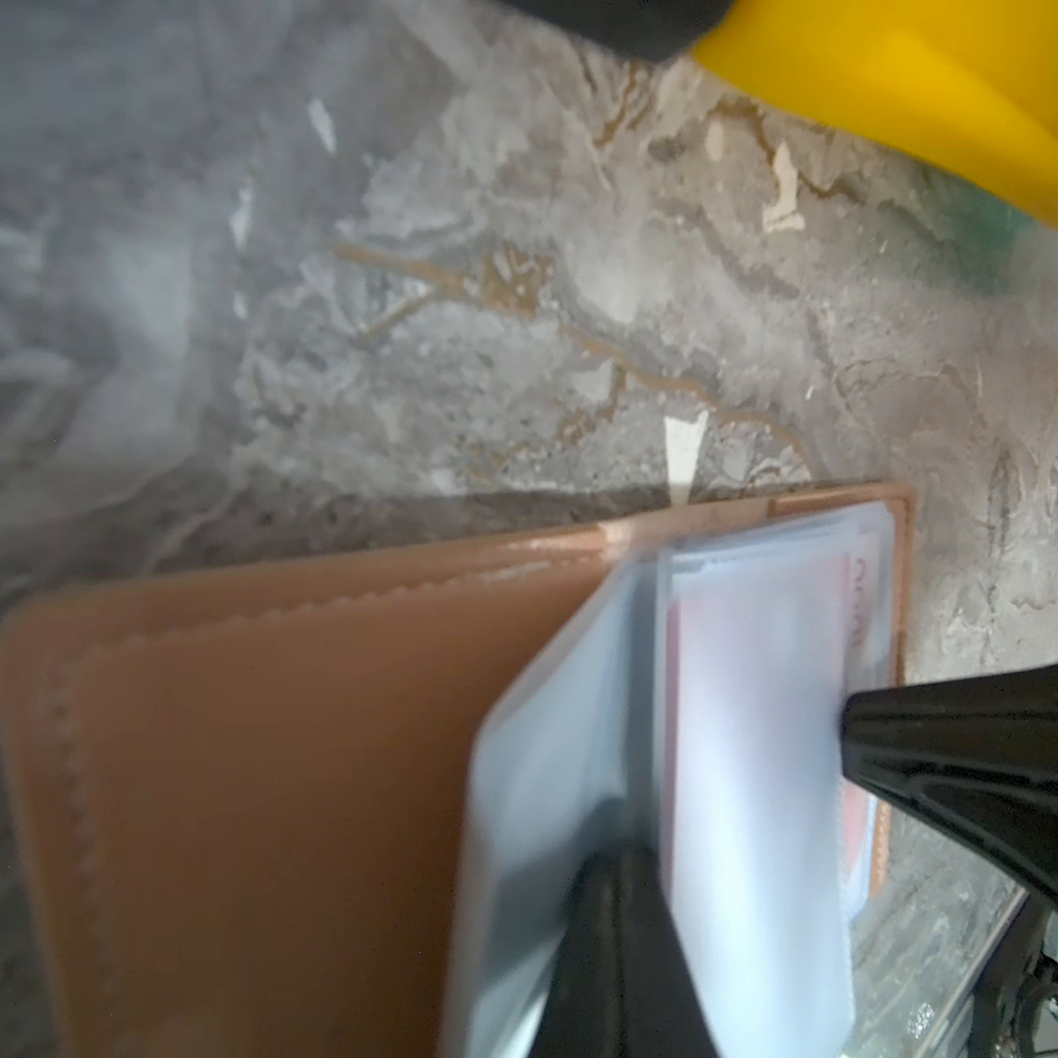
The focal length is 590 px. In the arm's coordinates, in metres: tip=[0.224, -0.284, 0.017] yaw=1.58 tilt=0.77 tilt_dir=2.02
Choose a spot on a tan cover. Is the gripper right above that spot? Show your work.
Tan cover: at (237, 721)
Going straight down, the gripper lands at: (600, 861)
Gap right in the picture ≈ -0.048 m
Gap up in the picture ≈ 0.039 m
Picture right, in the arm's axes = (cos(yaw), sin(yaw)) = (cos(1.58), sin(1.58)) = (-0.009, 1.000)
Picture up, in the arm's axes = (-sin(yaw), cos(yaw)) = (-1.000, -0.009)
Move = gap right × picture right + gap up × picture up = -0.048 × (-0.009, 1.000) + 0.039 × (-1.000, -0.009) = (-0.039, -0.048) m
New position = tip + move = (0.224, -0.284) + (-0.039, -0.048) = (0.185, -0.332) m
Distance to move = √((-0.039)² + (-0.048)²) = 0.062 m
Lined up (within 0.02 m)? 0.062 ≥ 0.02, so no
